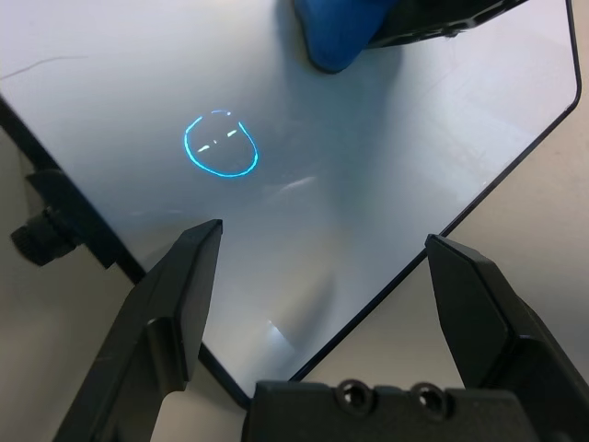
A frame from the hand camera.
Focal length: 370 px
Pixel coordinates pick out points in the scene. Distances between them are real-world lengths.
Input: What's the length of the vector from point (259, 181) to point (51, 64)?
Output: approx 78 millimetres
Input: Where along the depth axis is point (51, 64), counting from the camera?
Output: Maybe 113 millimetres.
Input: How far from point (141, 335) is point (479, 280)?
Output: Approximately 83 millimetres.
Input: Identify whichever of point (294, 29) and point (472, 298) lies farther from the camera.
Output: Point (294, 29), by depth.
